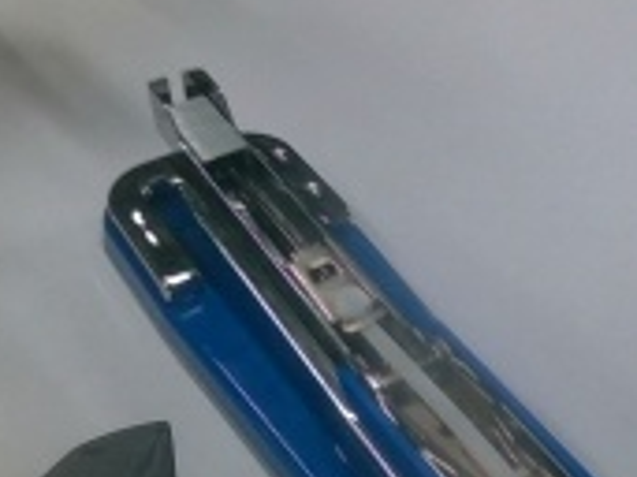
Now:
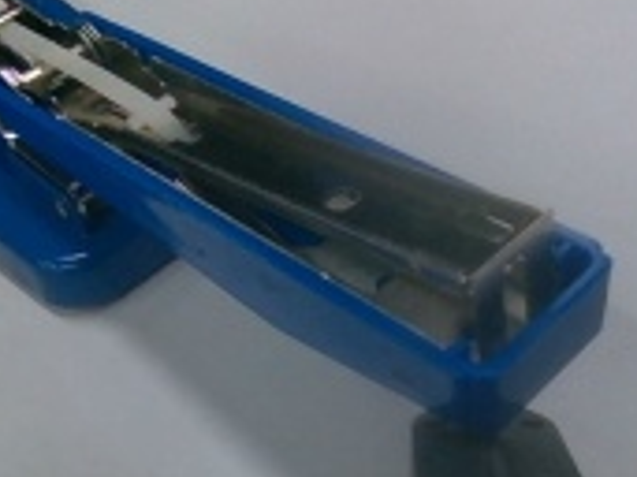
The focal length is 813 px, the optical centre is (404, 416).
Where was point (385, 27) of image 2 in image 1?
out of view
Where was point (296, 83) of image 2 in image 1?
[572, 369]
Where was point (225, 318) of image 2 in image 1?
out of view
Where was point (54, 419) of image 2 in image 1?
out of view
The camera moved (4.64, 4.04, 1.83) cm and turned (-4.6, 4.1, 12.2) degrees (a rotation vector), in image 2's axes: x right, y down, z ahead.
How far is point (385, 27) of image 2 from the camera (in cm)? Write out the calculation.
Same point in image 1: out of view, so can't triangulate
Estimated depth ~ 19.2 cm
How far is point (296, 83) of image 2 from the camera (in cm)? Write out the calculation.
Same point in image 1: (572, 369)
Lens distortion: small
With the camera's turn undone = (572, 369) rotated by (4.6, -4.1, -12.2) degrees = (493, 276)
Parallax in x = 493 - 296 = 197 px
Pixels from centre = 493 - 404 = 89 px
Depth = (focal length * move right - pixels from centre * move ahead) / parallax = (813 * 4.64 - 89 * 1.83) / 197 = (3772.32 - 162.87) / 197 = 3609.45 / 197 = 18.3 cm
